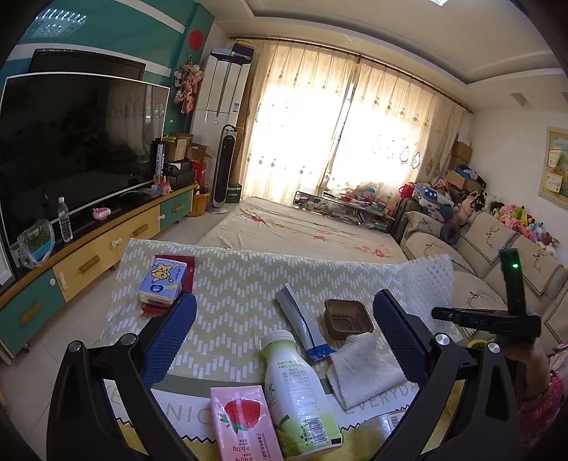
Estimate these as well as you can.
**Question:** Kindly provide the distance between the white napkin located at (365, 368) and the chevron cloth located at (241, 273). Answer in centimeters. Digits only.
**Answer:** 23.9

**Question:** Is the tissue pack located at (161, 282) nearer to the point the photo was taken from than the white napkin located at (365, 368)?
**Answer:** No

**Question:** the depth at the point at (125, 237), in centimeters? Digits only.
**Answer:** 115.4

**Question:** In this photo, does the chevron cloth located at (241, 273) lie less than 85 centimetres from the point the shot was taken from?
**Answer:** Yes

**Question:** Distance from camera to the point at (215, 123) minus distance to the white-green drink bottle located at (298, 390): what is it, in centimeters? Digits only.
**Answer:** 196.0

